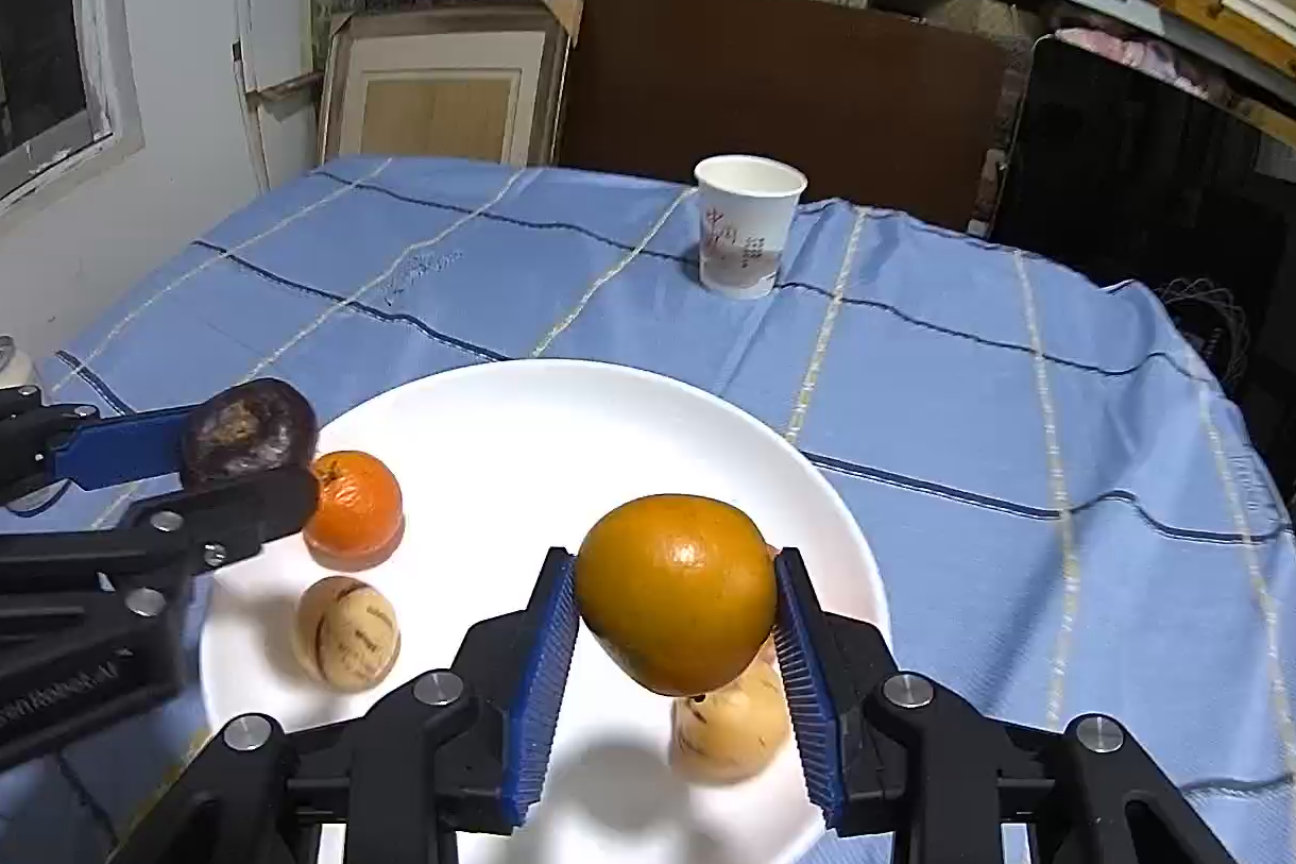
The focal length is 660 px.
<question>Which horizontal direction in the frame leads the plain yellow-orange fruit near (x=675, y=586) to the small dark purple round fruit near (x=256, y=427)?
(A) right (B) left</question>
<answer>(B)</answer>
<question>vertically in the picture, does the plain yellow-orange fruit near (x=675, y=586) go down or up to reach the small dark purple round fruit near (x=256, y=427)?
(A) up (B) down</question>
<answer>(A)</answer>
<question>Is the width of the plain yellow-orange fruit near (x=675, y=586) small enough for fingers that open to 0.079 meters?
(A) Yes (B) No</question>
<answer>(A)</answer>
